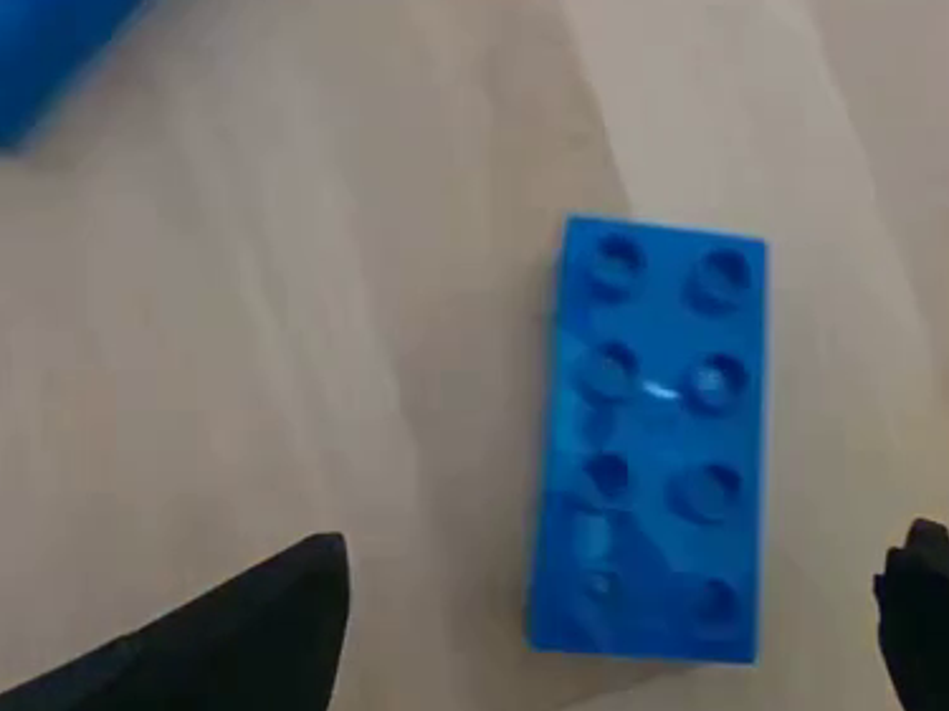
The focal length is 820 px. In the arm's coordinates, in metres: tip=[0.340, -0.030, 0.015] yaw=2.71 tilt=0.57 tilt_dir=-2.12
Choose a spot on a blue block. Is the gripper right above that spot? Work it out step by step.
Blue block: at (654, 436)
Where the gripper would land: (606, 564)
Gap right in the picture ≈ 0.007 m
Gap up in the picture ≈ 0.016 m
Picture right, in the arm's axes = (cos(yaw), sin(yaw)) = (cos(2.71), sin(2.71)) = (-0.908, 0.418)
Picture up, in the arm's axes = (-sin(yaw), cos(yaw)) = (-0.418, -0.908)
Move = gap right · picture right + gap up · picture up = 0.007 · (-0.908, 0.418) + 0.016 · (-0.418, -0.908) = (-0.013, -0.012) m
Target = tip + move = (0.340, -0.030) + (-0.013, -0.012) = (0.327, -0.042) m
Length of the move = √((-0.013)² + (-0.012)²) = 0.018 m
Lined up (within 0.02 m)? 0.018 < 0.02, so yes
